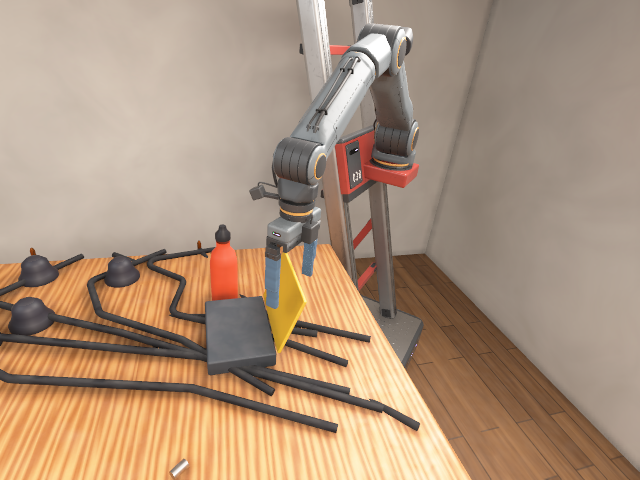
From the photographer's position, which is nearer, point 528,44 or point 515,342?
point 528,44

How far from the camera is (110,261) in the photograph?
98.0 cm

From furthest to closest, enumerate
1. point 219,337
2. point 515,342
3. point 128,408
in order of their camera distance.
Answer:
point 515,342, point 219,337, point 128,408

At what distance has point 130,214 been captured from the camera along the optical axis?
2055 millimetres

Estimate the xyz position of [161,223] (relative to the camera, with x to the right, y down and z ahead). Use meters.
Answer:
(-0.899, -0.094, 2.128)

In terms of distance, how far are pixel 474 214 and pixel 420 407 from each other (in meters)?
1.761

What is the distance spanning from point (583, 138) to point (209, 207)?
1863 millimetres

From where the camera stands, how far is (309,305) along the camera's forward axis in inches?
38.90

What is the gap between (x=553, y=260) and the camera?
69.60 inches

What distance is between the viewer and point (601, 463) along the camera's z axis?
4.834 ft

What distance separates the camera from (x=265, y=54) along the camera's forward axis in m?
1.853

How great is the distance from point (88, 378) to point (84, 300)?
0.283 metres

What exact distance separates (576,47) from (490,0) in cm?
66.0

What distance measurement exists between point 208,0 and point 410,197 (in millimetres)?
1599

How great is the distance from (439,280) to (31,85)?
243.3 centimetres

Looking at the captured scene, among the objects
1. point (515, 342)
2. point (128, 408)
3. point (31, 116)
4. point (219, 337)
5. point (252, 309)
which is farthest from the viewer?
point (515, 342)

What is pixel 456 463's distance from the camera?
0.652 metres

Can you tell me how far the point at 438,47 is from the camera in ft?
6.812

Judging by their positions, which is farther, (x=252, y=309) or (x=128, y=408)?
(x=252, y=309)

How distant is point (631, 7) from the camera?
1.394 metres

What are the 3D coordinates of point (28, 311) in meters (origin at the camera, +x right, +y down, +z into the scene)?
(-0.623, 0.153, 0.802)

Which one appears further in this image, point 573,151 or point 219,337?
point 573,151

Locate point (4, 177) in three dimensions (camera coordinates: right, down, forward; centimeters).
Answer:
(-151.4, -30.0, 179.9)
